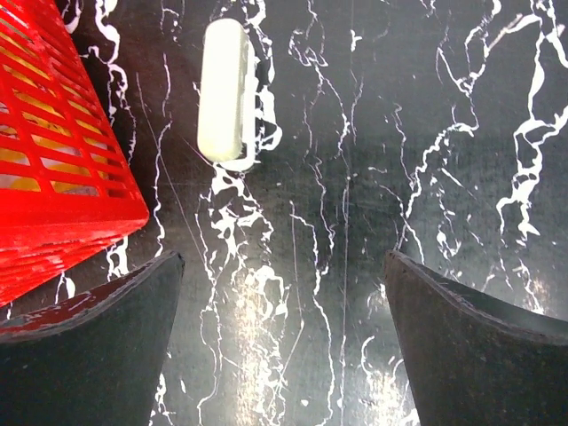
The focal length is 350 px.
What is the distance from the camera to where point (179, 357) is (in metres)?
0.288

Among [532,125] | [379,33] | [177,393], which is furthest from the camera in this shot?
[177,393]

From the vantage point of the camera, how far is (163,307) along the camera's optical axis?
0.127 m

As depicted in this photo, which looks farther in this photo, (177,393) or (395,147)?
(177,393)

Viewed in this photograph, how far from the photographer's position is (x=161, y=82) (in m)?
0.296

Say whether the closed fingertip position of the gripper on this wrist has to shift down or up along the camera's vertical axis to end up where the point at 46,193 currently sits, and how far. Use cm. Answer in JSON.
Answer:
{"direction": "up", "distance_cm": 3.2}

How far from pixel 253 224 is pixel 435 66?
18.1 centimetres

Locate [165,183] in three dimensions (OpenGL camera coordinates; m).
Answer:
(-0.103, 0.028, -0.293)

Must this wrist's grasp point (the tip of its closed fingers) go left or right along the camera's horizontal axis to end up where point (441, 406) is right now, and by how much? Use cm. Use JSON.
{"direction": "right", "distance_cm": 4.4}

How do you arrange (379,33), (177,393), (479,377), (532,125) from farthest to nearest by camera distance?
1. (177,393)
2. (379,33)
3. (532,125)
4. (479,377)

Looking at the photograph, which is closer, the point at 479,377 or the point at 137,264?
the point at 479,377

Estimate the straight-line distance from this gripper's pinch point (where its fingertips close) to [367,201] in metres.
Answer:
0.132

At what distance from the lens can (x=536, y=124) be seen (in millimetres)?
240

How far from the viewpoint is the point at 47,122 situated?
0.214 meters

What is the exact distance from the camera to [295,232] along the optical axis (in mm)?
271

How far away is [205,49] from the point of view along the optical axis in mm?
247

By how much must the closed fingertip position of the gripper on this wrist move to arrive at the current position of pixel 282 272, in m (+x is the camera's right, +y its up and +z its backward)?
(-0.002, -0.024, -0.123)

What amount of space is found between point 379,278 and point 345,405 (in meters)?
0.100

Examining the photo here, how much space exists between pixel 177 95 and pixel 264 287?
17.6 centimetres

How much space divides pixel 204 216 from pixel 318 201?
0.309 ft

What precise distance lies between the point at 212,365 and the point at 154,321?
0.611ft

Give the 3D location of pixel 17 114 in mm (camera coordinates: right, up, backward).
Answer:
(-144, 55, -183)

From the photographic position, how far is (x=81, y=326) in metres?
0.076

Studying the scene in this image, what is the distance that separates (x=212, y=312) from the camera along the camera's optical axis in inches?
11.15

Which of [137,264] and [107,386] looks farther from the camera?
[137,264]

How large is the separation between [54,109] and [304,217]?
0.186 meters

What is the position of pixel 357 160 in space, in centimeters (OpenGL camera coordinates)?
(5.3, 4.3, -26.3)
